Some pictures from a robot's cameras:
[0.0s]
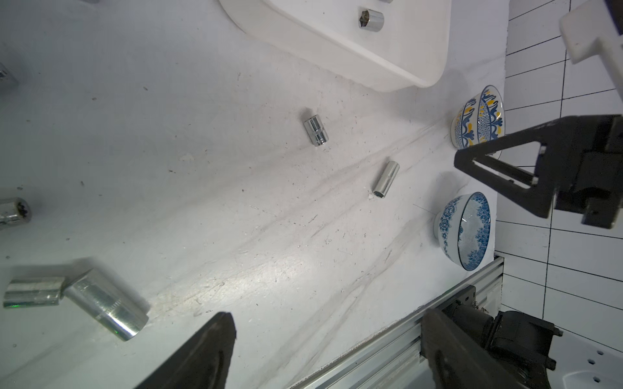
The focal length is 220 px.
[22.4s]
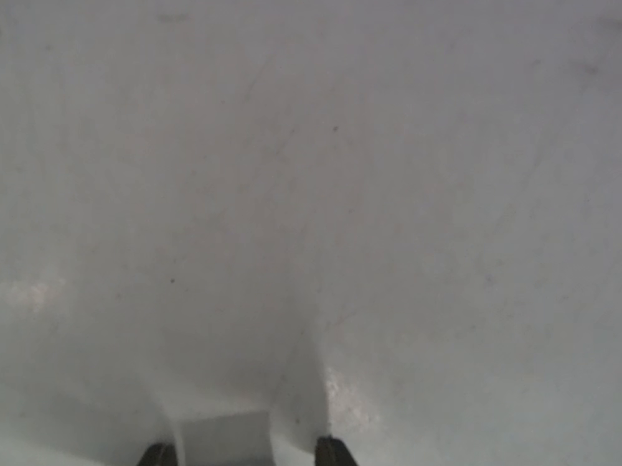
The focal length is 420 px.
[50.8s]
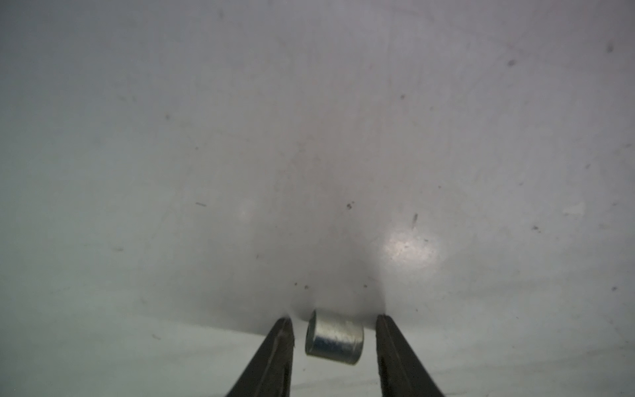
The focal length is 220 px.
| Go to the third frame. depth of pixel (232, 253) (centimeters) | 8.2 |
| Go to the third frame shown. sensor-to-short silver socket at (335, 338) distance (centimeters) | 8.8 |
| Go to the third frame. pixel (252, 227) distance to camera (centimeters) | 7.8 |
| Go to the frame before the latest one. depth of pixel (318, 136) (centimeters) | 7.6 |
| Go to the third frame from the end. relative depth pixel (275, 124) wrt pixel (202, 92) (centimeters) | 3.7 |
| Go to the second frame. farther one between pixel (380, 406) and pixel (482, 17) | pixel (380, 406) |
